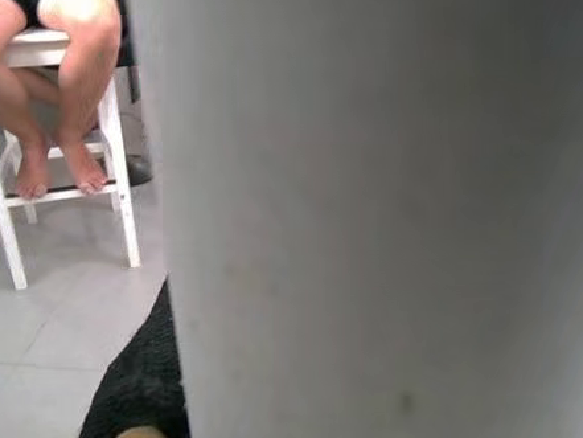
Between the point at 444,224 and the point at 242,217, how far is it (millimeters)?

Just about 18 mm.

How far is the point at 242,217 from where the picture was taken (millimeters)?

About 50 mm from the camera.

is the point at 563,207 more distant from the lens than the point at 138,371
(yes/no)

no

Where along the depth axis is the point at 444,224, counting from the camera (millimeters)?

Depth: 46 mm.

